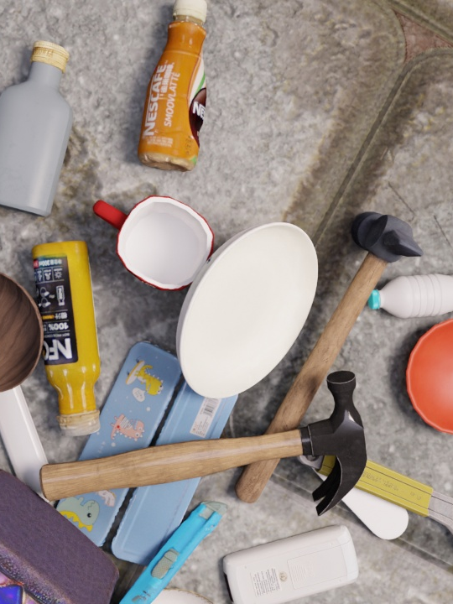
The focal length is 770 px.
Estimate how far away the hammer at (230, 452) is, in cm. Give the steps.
Opposite edges: (44, 494), (354, 392)
True span across the view: about 31.0 cm
Span in the image = sqrt((354 - 44)^2 + (494 - 392)^2) = 326 px
Distance from the camera = focal length * true span / span in the image = 770 * 31.0 / 326 = 73.2 cm
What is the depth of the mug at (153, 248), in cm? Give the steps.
Opposite edges: (93, 207), (211, 252)
True span across the view: about 12.1 cm
Span in the image = sqrt((211 - 93)^2 + (252 - 207)^2) = 126 px
Distance from the camera = focal length * true span / span in the image = 770 * 12.1 / 126 = 73.9 cm
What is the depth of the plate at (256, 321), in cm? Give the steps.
Opposite edges: (298, 226), (194, 391)
True span across the view: about 18.6 cm
Span in the image = sqrt((298 - 194)^2 + (391 - 226)^2) = 195 px
Distance from the camera = focal length * true span / span in the image = 770 * 18.6 / 195 = 73.4 cm
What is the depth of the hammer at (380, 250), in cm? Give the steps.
Opposite edges: (410, 225), (235, 488)
True span across the view: about 31.3 cm
Span in the image = sqrt((410 - 235)^2 + (488 - 225)^2) = 316 px
Distance from the camera = focal length * true span / span in the image = 770 * 31.3 / 316 = 76.3 cm
